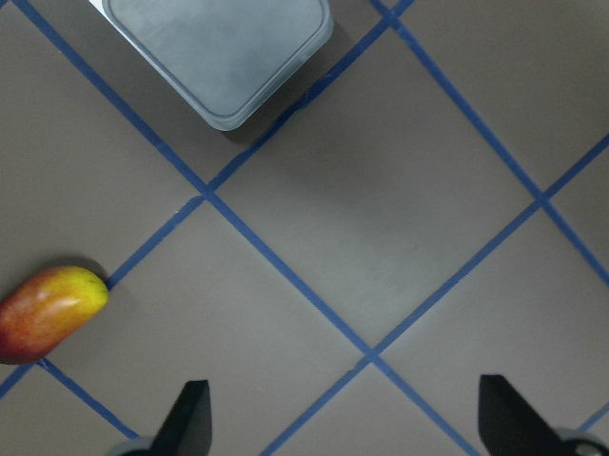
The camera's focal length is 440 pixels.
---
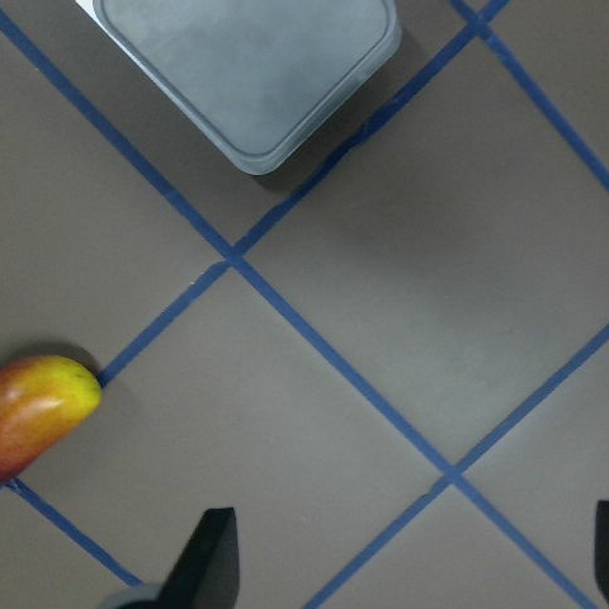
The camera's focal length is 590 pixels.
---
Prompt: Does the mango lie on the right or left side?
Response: left

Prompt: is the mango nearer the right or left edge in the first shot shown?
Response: left

